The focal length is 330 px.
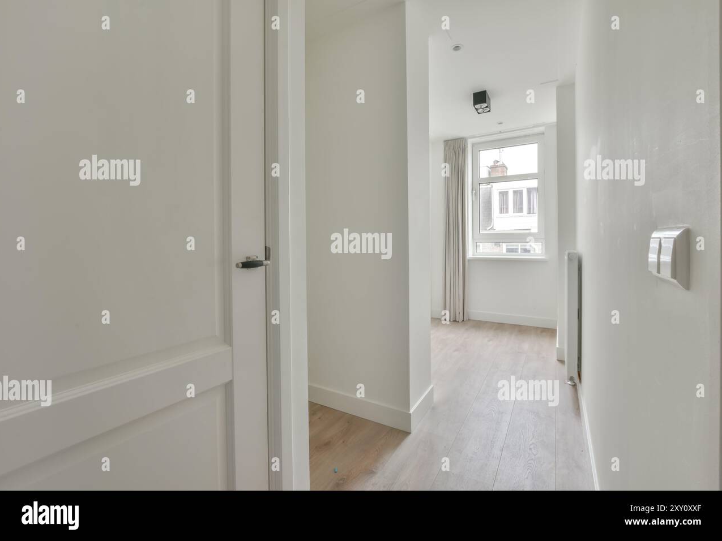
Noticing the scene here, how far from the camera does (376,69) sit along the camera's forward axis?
215 cm

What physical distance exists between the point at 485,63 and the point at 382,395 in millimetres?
2860

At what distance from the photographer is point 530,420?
215 cm

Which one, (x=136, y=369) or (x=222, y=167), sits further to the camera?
(x=222, y=167)

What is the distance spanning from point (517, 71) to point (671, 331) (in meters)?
3.22

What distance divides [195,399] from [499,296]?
4.76 meters

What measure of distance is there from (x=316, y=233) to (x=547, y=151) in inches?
151

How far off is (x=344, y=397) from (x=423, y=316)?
0.80 meters

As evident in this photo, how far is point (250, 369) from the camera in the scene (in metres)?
1.02

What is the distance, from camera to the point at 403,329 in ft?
6.86

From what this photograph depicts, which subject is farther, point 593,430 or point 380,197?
point 380,197

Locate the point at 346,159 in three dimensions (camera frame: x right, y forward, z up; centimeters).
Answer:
(-10, 229, 77)

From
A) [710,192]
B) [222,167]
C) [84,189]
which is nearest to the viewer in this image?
[710,192]

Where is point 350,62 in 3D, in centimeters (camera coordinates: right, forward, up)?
(-7, 226, 143)

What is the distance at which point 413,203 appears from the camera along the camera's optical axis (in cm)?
214

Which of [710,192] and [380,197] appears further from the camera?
[380,197]

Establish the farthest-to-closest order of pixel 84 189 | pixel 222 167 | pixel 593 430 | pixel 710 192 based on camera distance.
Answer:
pixel 593 430
pixel 222 167
pixel 84 189
pixel 710 192

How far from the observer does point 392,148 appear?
6.87ft

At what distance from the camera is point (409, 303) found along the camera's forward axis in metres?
2.07

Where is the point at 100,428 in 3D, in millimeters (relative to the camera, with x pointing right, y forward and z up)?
(-538, 682, -327)

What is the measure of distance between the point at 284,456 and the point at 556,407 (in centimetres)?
209

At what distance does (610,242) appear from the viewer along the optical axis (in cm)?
115

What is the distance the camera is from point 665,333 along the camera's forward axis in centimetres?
59
